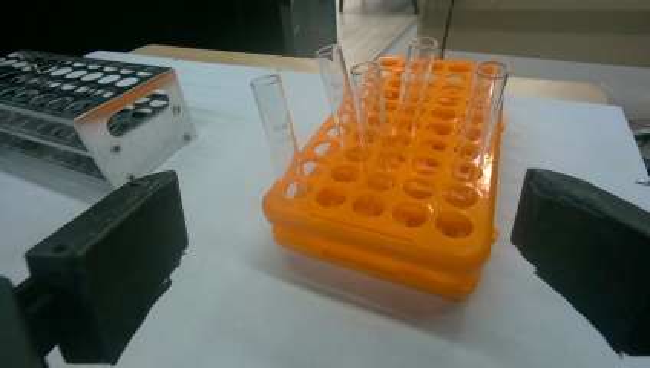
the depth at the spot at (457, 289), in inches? 6.8 inches
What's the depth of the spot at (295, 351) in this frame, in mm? 174 millimetres
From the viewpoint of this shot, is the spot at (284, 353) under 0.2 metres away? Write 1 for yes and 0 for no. 1
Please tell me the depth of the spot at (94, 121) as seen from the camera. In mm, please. 253 millimetres
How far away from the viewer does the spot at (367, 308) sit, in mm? 189 millimetres
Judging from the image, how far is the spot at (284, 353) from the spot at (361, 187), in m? 0.098 metres
